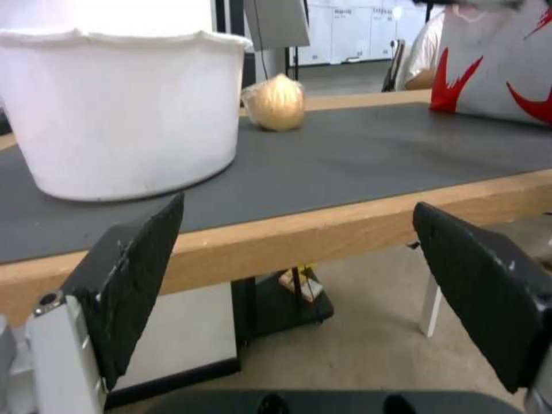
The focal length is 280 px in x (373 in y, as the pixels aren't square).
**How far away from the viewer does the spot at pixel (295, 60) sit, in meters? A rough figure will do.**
~2.33 m.

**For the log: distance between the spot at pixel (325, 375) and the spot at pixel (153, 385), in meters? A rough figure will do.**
~0.63 m.

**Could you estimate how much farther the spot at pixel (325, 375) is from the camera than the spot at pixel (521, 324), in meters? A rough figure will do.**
~0.99 m.

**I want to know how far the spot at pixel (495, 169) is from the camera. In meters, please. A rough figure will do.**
~0.29 m.

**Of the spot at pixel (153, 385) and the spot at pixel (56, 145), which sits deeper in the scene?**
The spot at pixel (153, 385).

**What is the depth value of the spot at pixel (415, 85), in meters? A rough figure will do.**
~1.89 m.

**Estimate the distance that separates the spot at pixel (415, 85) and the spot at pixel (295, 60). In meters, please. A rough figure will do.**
~0.94 m.

